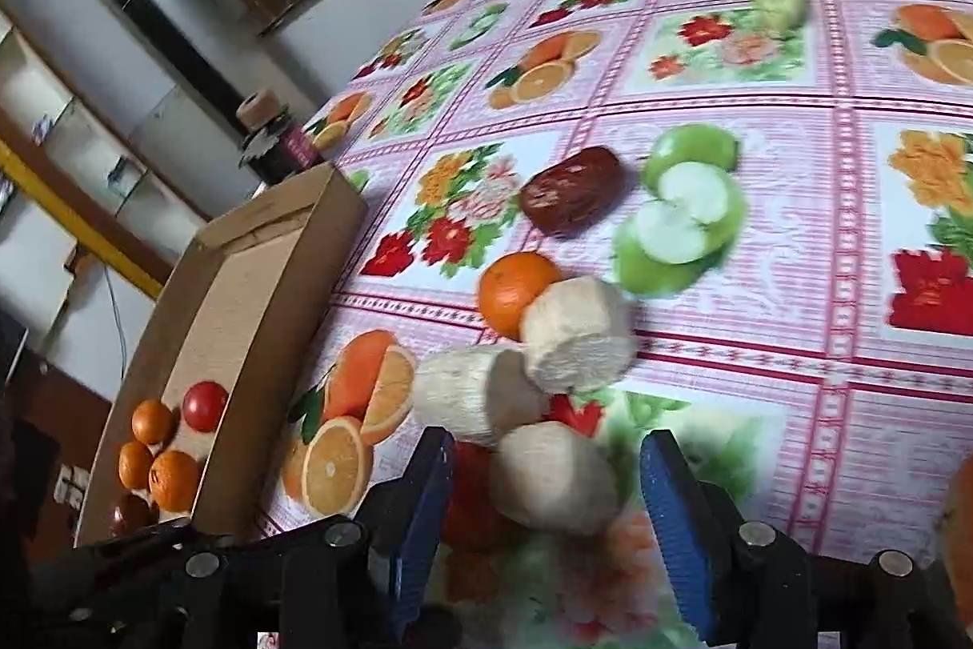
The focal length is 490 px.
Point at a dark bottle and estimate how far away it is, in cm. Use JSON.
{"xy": [274, 148], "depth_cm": 34.2}
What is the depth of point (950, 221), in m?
0.121
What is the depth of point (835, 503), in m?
0.103
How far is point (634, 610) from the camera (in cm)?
11.2
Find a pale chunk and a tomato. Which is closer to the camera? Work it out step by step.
Pale chunk: pixel (554, 480), depth ≈ 11.2 cm
Tomato: pixel (470, 500), depth ≈ 15.3 cm
Comparison: 11.2 < 15.3
Closer: pale chunk
